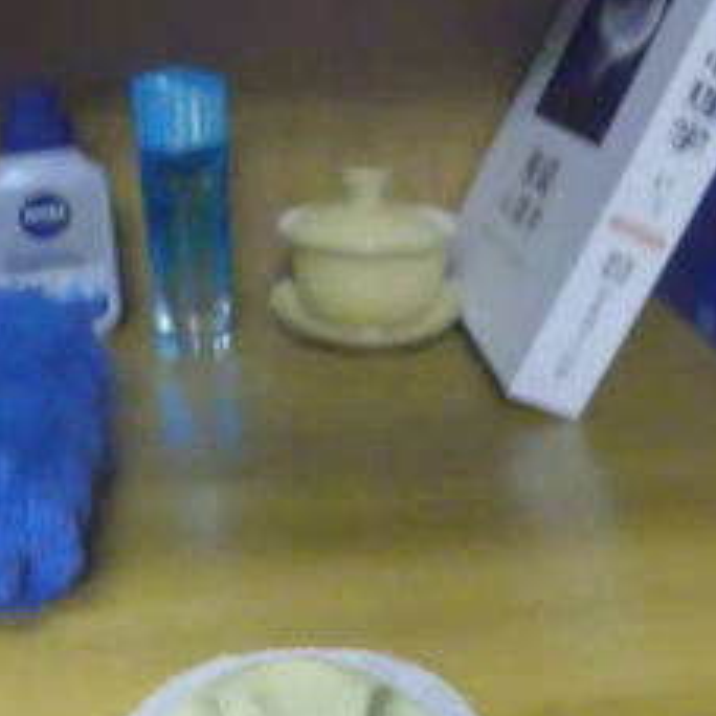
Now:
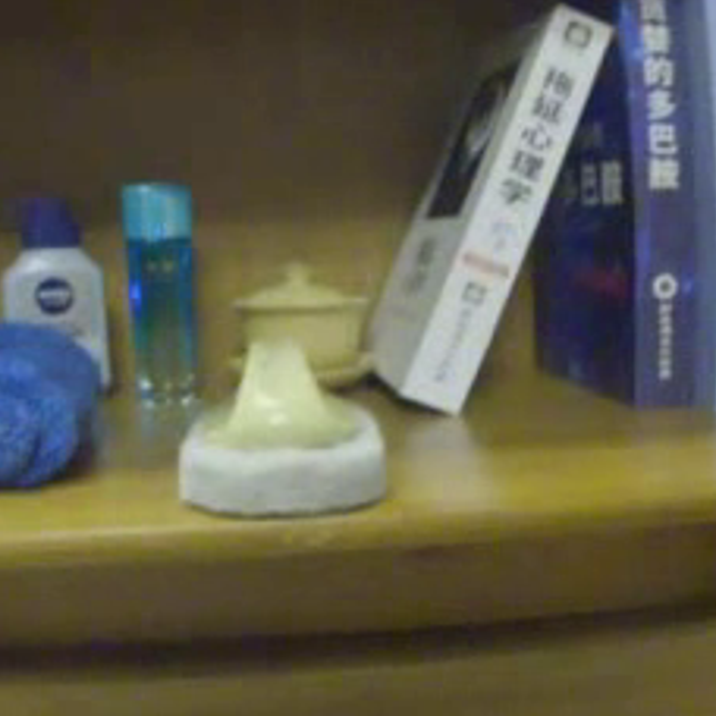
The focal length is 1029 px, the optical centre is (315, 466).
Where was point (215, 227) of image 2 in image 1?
[254, 115]
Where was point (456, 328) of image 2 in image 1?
[589, 311]
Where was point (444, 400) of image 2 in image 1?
[563, 401]
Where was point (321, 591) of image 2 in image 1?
hidden
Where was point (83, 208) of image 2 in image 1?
[80, 89]
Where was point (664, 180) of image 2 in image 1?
out of view
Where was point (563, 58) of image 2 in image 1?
out of view
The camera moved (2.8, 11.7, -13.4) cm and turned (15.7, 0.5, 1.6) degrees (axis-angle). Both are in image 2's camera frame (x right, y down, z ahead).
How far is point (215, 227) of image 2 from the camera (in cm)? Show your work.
Match in image 1: (254, 115)
Lens distortion: too large to triangulate
Estimated depth ≈ 65.6 cm
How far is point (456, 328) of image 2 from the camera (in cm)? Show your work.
Match in image 1: (589, 311)
Lens distortion: too large to triangulate
Estimated depth ≈ 51.4 cm
